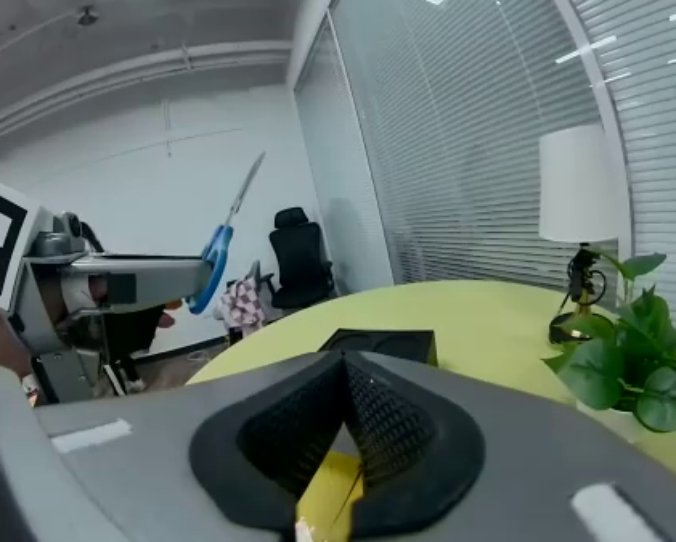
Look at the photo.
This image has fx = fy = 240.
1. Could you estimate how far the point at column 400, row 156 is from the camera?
Approximately 1.00 metres.
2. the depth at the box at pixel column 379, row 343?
Approximately 0.44 metres.
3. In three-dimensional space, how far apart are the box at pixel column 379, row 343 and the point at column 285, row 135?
Approximately 2.38 metres.
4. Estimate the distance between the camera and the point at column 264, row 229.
Approximately 2.32 metres.
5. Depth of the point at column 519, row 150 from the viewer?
Approximately 0.52 metres.
